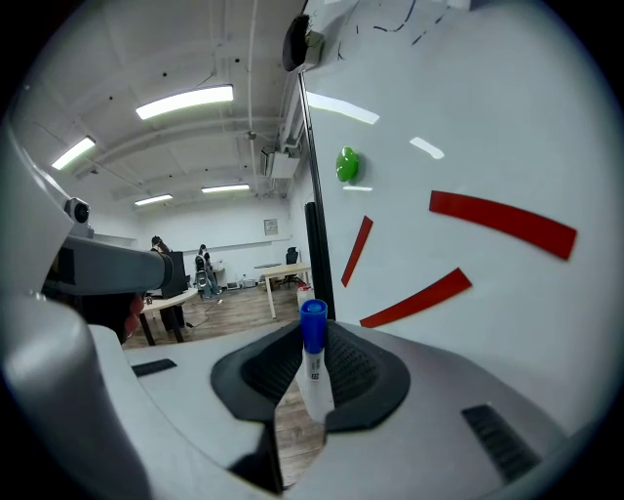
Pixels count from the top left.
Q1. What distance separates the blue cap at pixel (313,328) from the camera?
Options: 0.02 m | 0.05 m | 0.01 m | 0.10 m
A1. 0.10 m

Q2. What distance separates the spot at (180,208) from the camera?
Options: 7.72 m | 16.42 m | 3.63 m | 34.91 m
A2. 3.63 m

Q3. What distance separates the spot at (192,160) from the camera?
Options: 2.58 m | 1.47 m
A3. 2.58 m

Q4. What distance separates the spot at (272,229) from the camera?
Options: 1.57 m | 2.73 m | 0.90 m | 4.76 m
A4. 4.76 m

